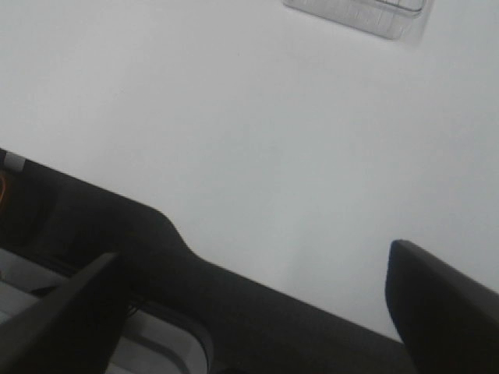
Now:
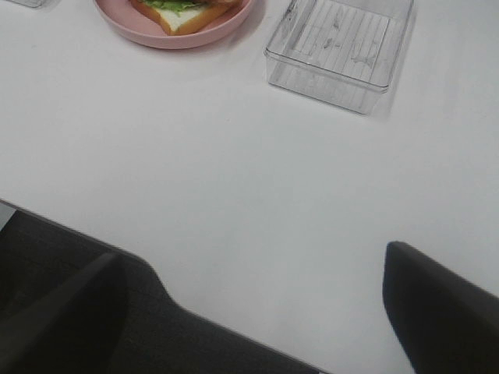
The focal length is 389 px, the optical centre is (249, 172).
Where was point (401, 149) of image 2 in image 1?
[431, 81]
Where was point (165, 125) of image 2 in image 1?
[169, 64]
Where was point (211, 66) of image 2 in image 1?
out of view
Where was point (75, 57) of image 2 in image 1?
out of view
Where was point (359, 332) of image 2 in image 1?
[368, 278]
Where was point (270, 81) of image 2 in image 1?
[285, 2]
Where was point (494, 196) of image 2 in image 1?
out of view
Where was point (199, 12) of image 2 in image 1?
out of view
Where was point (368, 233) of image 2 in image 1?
[385, 180]
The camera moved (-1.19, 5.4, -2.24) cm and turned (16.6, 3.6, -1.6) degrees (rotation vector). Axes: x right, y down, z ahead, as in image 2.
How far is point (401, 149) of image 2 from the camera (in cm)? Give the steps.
Match in image 1: (431, 81)
Lens distortion: small
With the camera's turn undone = (431, 81) rotated by (-16.6, -3.6, 1.6) degrees = (399, 201)
Shift in y = 201 - 149 = 52 px
Pixels from centre = 201 - 172 = 29 px
Depth = (focal length · move down - pixels from centre · move ahead) / shift = (389 · 5.4 - 29 · (-2.24)) / 52 = (2100.6 - (-64.96)) / 52 = 2165.56 / 52 = 41.6 cm
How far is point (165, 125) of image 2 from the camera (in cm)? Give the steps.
Match in image 1: (169, 64)
Lens distortion: small
With the camera's turn undone = (169, 64) rotated by (-16.6, -3.6, 1.6) degrees = (148, 176)
Shift in y = 176 - 125 = 51 px
Pixels from centre = 176 - 172 = 4 px
Depth = (focal length · move down - pixels from centre · move ahead) / shift = (389 · 5.4 - 4 · (-2.24)) / 51 = (2100.6 - (-8.96)) / 51 = 2109.56 / 51 = 41.4 cm
